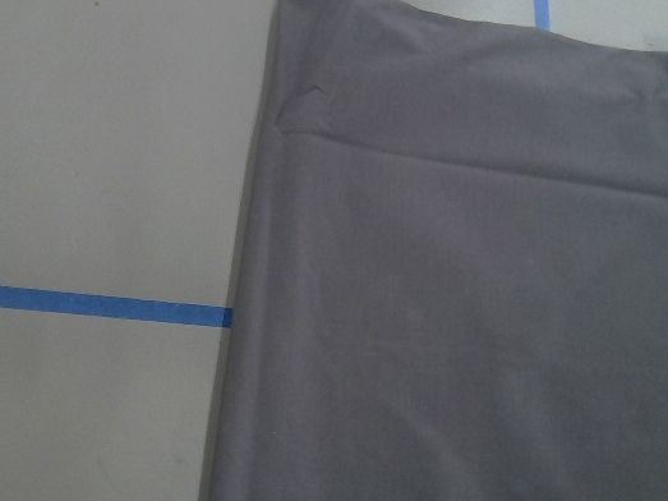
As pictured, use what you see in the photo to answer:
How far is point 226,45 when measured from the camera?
1.097 ft

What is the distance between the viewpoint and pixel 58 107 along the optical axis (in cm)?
30.4

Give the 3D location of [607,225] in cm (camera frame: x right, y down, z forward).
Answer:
(16.0, -1.5, 35.5)

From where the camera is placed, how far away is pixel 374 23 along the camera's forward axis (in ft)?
1.182

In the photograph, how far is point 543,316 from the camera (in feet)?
1.082

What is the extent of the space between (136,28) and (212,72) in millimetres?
49

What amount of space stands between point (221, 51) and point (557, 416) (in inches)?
10.56

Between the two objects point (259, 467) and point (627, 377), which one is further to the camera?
point (627, 377)

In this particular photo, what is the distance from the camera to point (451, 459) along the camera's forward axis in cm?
29.8

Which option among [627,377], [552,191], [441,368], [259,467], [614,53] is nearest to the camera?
[259,467]

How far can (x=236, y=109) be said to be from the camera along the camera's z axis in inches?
12.81

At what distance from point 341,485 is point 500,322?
119mm

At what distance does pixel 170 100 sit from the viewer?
0.318m

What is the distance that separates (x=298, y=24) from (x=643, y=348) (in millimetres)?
268

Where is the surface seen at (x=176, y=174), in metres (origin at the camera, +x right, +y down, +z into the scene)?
(-0.082, -0.040, 0.308)

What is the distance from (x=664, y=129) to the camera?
385 mm

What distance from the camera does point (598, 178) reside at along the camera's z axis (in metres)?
0.363

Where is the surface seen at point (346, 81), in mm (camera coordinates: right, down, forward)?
(7, -98, 344)

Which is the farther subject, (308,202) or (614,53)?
(614,53)

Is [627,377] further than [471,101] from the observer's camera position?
No

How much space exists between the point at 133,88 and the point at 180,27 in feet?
0.154

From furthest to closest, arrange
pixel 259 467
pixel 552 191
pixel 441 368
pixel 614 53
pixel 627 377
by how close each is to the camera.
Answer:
pixel 614 53 → pixel 552 191 → pixel 627 377 → pixel 441 368 → pixel 259 467

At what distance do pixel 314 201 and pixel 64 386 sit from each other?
153mm
